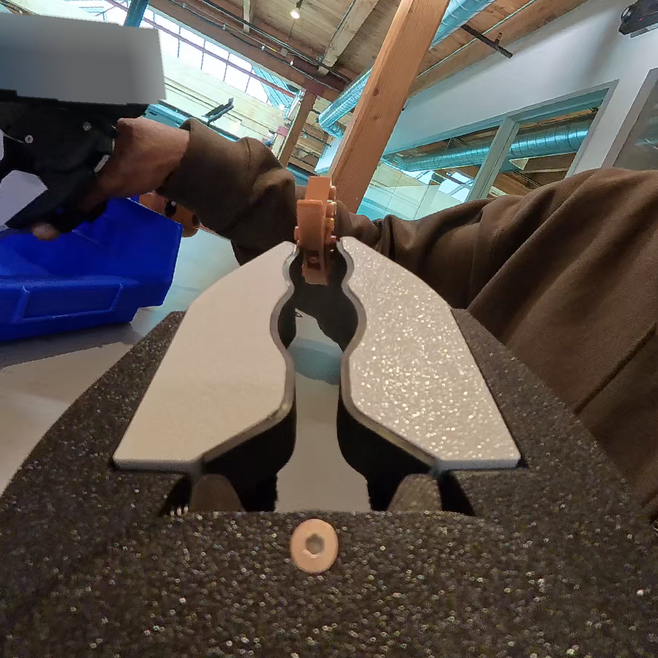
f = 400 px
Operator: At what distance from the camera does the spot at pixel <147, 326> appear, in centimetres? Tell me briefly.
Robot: Estimated at 37.9 cm.
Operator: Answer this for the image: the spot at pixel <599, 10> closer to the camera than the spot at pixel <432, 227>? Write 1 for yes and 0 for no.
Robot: 0
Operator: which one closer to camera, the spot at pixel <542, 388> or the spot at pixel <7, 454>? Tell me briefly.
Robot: Should be the spot at pixel <542, 388>.
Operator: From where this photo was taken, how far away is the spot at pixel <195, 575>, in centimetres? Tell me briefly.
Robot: Maybe 5.1 cm.
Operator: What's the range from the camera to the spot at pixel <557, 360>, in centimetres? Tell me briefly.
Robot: Around 32.0 cm.
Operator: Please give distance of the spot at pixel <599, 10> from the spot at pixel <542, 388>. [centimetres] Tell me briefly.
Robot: Around 355.3 cm, point to point.
